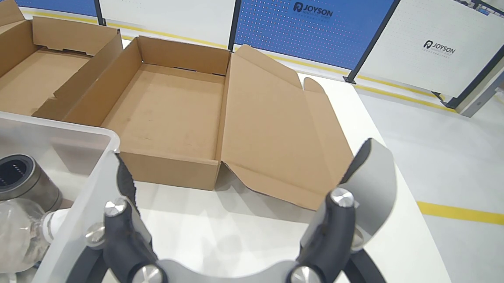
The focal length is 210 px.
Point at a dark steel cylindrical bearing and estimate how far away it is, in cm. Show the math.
Location: (14, 176)
Endpoints: (21, 197), (30, 156)
Span in pixels = √((30 − 21)² + (197 − 156)²) = 42 px
Actual span ≈ 4.3 cm
Depth = focal length × actual span ÷ span in pixels = 210 × 4.3 ÷ 42 = 21.5 cm
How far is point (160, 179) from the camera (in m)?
0.298
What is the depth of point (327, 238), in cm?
6.7
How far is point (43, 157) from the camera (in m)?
0.262
